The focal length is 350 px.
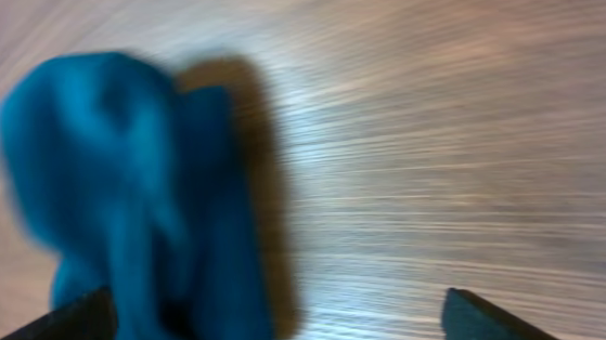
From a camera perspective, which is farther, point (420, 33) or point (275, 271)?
point (275, 271)

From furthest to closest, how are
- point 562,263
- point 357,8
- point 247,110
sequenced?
point 247,110
point 357,8
point 562,263

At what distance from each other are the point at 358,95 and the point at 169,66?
0.144m

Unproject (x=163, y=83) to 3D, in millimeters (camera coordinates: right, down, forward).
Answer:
(-78, -48, 192)

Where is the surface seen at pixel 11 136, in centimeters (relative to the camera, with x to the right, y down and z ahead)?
(-16.2, -1.8, 18.6)

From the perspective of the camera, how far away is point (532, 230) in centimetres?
15.4

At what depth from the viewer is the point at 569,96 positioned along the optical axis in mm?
141

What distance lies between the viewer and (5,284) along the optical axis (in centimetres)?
49.7

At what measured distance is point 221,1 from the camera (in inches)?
8.52

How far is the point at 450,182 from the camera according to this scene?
0.549 feet

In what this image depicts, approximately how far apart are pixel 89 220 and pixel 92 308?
14.1 cm

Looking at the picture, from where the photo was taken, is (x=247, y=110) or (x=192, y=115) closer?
(x=192, y=115)

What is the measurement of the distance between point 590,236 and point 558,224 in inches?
0.43

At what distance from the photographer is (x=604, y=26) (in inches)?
5.24

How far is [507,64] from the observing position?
149 millimetres

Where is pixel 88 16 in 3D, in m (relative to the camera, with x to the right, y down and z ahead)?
(-0.181, -0.129, 0.288)

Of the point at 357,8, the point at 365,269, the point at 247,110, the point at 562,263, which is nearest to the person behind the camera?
the point at 562,263

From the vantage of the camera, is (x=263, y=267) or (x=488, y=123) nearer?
(x=488, y=123)

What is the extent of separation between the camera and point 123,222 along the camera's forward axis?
19.2 centimetres

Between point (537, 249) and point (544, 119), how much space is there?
5.5cm

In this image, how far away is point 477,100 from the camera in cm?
15.7

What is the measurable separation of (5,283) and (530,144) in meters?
0.664

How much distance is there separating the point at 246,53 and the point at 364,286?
154 millimetres
